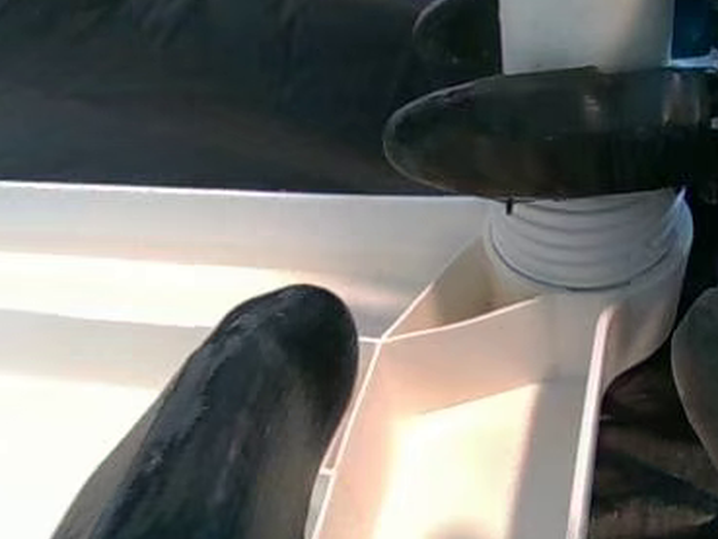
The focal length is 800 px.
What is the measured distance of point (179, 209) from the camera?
238 mm

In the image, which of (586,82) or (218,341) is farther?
(586,82)

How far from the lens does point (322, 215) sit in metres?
0.22

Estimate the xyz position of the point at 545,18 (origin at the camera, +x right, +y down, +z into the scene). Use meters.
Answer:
(0.038, -0.051, 0.157)

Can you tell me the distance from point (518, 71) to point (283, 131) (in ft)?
0.44

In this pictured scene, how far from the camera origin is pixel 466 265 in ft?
0.66

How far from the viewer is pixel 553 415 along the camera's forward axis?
0.584ft

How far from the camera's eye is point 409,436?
0.609 ft

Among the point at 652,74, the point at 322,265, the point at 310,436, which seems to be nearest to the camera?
the point at 310,436

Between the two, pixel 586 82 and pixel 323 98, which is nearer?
pixel 586 82

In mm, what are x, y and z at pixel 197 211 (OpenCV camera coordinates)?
(-46, -17, 236)

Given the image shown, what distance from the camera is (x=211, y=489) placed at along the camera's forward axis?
64mm

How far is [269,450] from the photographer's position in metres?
0.07

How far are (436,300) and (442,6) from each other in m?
0.08

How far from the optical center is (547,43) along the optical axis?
16.0cm

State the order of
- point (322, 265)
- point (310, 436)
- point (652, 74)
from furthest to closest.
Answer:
point (322, 265) > point (652, 74) > point (310, 436)

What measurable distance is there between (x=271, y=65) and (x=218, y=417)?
254mm

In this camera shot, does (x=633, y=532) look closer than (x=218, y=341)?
No

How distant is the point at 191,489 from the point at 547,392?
13.3 cm

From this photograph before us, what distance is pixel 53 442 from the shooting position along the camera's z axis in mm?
217

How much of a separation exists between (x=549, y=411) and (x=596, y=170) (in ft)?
0.20

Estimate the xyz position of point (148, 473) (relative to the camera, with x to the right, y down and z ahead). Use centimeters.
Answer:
(-1.6, 1.6, 6.5)

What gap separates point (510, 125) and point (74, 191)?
0.15 metres
